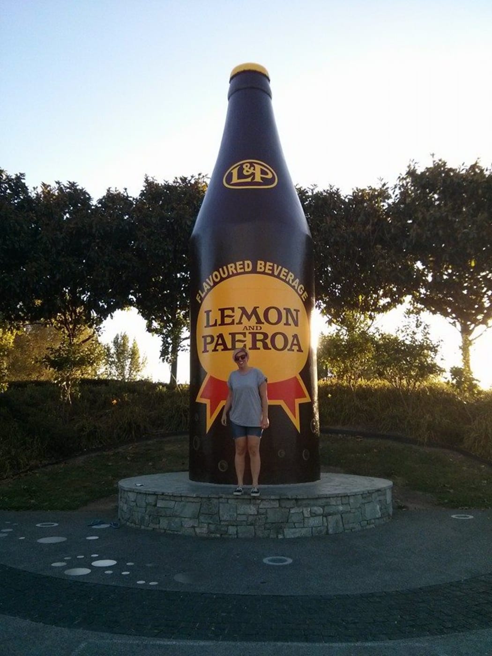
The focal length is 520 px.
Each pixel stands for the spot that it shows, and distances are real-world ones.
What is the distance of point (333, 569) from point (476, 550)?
78.2 inches

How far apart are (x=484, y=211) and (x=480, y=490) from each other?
7830 mm

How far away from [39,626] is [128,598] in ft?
2.80

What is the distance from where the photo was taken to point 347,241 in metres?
15.4

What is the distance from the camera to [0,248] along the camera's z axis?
14.5 m

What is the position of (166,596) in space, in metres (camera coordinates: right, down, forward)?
(-0.70, 2.38, 4.64)

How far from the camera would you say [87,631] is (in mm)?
3793

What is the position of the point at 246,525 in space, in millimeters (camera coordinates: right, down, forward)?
(9, 2668, 7051)

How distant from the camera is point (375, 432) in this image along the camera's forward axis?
557 inches

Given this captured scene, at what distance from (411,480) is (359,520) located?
3914 millimetres

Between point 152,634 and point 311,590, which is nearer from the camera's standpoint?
point 152,634

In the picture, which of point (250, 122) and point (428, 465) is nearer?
point (250, 122)

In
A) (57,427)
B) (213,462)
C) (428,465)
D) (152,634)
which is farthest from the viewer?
(57,427)

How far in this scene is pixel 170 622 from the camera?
399 centimetres

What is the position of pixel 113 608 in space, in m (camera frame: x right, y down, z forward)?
(-1.09, 2.30, 4.29)

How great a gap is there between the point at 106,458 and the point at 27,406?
4539 millimetres

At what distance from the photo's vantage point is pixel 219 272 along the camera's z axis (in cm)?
888

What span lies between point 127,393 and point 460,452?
1047 centimetres

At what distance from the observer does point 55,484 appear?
11.4 metres

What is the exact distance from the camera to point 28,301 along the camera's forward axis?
16.0 meters

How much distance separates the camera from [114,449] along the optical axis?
1421 centimetres

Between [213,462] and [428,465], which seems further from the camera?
[428,465]

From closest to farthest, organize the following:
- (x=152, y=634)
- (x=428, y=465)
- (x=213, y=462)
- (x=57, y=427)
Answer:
1. (x=152, y=634)
2. (x=213, y=462)
3. (x=428, y=465)
4. (x=57, y=427)
